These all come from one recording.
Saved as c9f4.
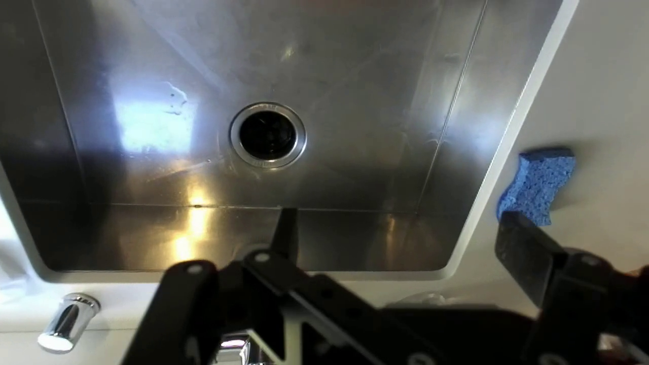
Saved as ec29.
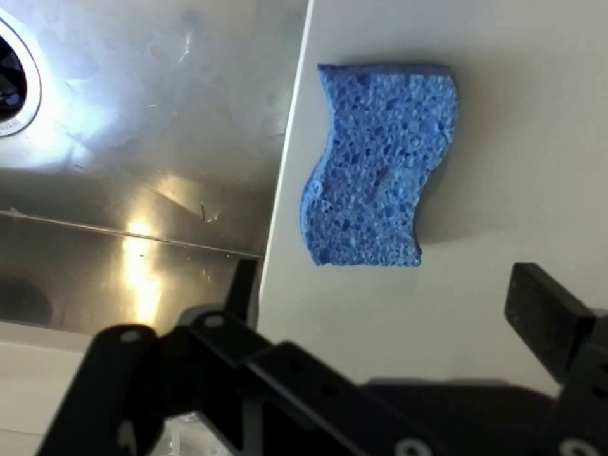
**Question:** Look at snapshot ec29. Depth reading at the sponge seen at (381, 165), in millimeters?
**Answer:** 239 millimetres

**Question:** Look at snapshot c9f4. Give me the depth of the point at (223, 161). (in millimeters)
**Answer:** 604 millimetres

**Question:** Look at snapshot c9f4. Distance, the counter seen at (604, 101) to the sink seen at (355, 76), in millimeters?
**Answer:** 303 millimetres

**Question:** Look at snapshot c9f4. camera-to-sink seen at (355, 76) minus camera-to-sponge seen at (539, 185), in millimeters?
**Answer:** 89 millimetres

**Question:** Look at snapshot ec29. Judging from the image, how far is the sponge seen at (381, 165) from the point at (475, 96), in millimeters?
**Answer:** 58 millimetres

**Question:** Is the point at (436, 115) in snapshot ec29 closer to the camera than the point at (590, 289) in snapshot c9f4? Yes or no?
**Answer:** no

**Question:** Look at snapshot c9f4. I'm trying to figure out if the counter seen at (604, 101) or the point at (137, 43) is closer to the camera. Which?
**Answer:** the counter seen at (604, 101)

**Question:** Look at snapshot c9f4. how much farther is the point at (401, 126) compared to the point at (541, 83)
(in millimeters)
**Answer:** 209 millimetres

